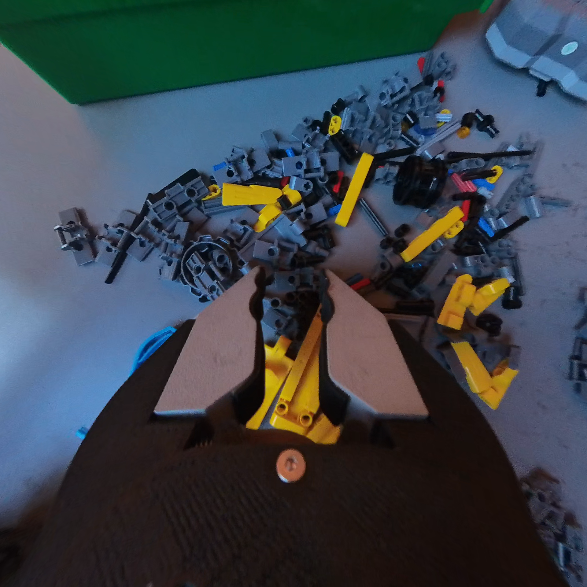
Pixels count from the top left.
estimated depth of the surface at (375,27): 161 millimeters
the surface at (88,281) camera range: 159 millimeters
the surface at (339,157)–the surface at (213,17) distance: 102 millimeters
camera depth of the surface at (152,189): 167 millimeters
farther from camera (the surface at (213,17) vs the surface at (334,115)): the surface at (334,115)
